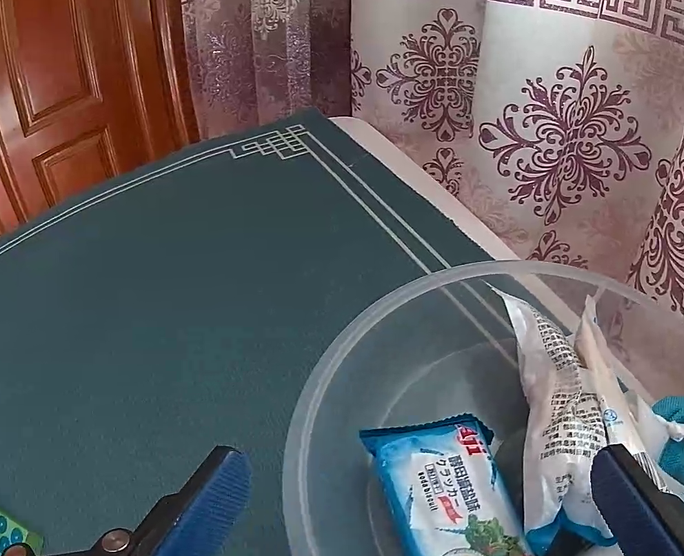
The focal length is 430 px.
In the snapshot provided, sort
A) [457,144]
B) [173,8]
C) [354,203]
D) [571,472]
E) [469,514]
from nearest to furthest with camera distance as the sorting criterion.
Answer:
1. [571,472]
2. [469,514]
3. [354,203]
4. [457,144]
5. [173,8]

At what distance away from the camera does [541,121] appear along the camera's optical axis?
24.2 cm

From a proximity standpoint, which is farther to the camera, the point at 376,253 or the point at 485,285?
the point at 376,253

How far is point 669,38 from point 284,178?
12.64 inches

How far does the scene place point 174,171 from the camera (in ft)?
1.316

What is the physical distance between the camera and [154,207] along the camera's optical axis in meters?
0.355

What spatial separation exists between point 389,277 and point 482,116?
0.412ft

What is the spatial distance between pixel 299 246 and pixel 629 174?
0.250 metres

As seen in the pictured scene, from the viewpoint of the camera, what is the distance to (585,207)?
11.82 inches

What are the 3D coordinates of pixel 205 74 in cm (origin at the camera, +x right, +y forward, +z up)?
(-17.3, 45.6, 24.5)

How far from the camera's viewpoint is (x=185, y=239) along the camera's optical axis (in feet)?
1.032

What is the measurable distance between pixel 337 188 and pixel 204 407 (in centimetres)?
20.8

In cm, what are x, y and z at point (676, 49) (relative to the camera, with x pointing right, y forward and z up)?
(20.4, 18.3, 16.1)

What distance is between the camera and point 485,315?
221 millimetres

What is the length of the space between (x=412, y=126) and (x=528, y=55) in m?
0.212

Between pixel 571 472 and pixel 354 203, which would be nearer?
pixel 571 472

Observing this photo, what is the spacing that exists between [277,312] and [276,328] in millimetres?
13

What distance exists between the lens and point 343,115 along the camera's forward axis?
0.501 metres

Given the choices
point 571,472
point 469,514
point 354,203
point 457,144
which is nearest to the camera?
point 571,472

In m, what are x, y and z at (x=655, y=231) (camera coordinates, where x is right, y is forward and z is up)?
(0.179, 0.197, 0.033)

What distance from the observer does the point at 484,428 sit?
16.1 cm

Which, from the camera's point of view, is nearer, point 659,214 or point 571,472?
point 571,472

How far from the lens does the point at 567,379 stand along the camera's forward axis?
146mm
